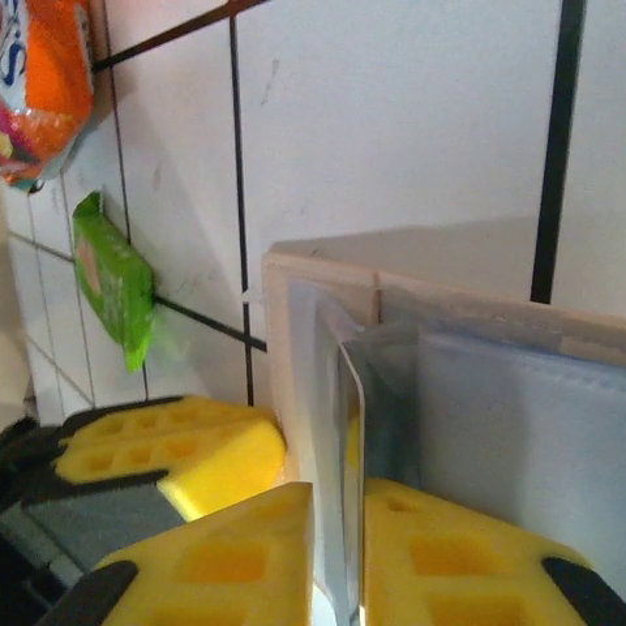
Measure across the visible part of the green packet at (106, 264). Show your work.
Physical span ≈ 7.3 cm
Edges: (74, 210), (151, 338)
Span in pixels = sqrt((151 - 74)^2 + (338 - 210)^2) = 149 px
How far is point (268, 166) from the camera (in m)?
0.147
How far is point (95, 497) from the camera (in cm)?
13.2
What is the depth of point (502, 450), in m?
0.101
